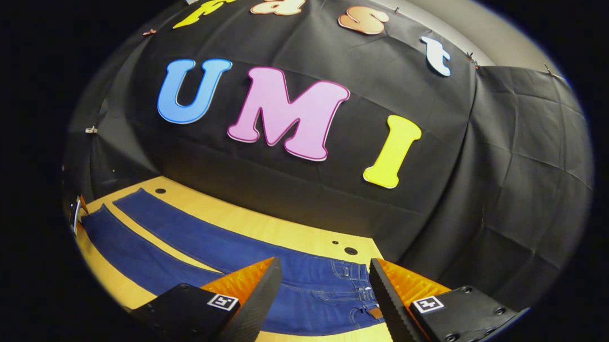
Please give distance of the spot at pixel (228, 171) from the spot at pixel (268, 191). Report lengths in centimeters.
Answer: They're about 17.2 cm apart.
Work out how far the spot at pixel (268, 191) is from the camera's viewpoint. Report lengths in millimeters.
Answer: 648 mm.
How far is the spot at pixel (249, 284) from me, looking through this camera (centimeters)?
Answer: The spot at pixel (249, 284) sits about 9.0 cm away.
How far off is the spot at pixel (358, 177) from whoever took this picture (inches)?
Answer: About 24.8 in.
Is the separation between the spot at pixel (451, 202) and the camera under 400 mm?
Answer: No
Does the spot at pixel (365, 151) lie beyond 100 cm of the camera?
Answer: No
